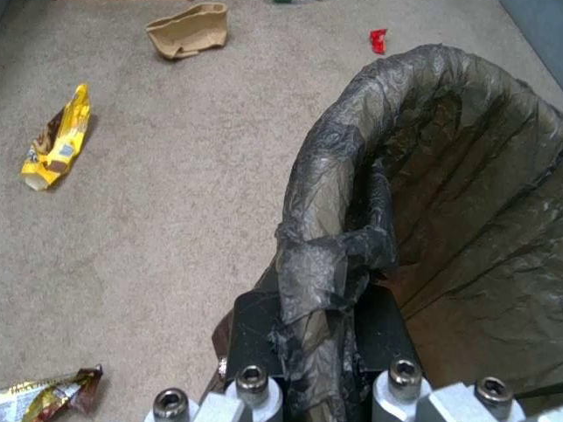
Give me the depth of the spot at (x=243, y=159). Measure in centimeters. Approx. 84.9 centimeters
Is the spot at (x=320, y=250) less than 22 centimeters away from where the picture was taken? Yes
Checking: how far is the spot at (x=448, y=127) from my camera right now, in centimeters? Approx. 17.5 centimeters
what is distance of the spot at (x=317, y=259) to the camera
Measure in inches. Approx. 4.4 inches
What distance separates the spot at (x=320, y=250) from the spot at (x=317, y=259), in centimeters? Approx. 0.2 centimeters
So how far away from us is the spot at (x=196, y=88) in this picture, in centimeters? Approx. 98.9 centimeters
